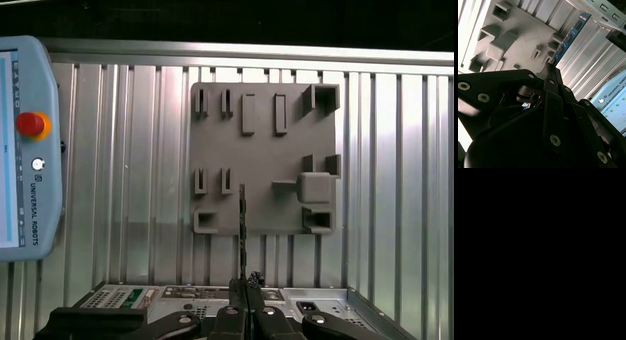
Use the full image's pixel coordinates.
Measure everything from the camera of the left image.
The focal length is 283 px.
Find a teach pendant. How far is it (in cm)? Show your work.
Position in the image: (25, 177)
Edge pixels: (31, 37), (31, 259)
Apparent span = 259 − 37 = 222 px
True span ≈ 28.9 cm
Depth = focal length × true span / apparent span = 283 × 28.9 / 222 = 36.8 cm
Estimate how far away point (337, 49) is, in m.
0.413
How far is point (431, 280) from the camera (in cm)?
40.5
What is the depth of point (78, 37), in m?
1.175
